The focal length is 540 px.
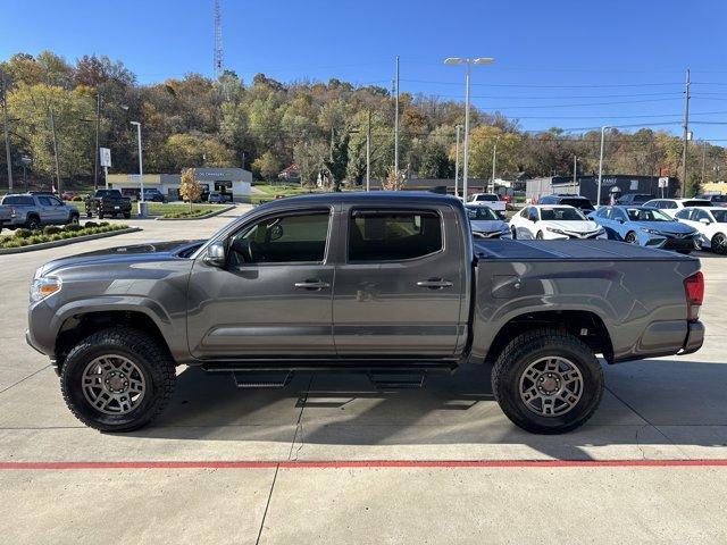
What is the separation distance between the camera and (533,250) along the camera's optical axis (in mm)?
4855

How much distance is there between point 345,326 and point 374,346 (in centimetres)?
28

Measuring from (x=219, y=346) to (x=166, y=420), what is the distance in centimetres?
93

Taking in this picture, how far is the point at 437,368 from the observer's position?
4223 millimetres

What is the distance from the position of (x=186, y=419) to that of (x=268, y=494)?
1460 mm

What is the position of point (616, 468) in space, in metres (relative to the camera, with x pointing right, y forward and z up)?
(1.73, 3.70, -1.34)

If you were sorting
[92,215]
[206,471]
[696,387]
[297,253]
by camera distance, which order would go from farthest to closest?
1. [92,215]
2. [696,387]
3. [297,253]
4. [206,471]

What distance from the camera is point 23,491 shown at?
3449 millimetres

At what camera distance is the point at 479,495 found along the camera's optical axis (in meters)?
3.37

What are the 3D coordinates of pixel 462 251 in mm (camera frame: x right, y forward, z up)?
(750, 4078, 159)

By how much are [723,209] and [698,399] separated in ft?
56.0

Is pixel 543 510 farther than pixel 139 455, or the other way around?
pixel 139 455

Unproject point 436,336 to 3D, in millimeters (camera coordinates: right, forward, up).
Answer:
(558, 4117, -489)

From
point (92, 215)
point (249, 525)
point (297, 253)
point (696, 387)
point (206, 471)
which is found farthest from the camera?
point (92, 215)

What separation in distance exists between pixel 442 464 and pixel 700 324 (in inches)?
95.2

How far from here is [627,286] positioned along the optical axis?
4.09 m

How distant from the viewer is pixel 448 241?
411cm

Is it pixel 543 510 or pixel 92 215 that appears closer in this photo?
pixel 543 510

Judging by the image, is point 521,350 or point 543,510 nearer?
point 543,510

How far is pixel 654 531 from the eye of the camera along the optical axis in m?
3.00

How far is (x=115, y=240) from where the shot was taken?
21.9m

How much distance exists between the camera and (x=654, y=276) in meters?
4.12

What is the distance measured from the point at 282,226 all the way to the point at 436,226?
4.17 ft
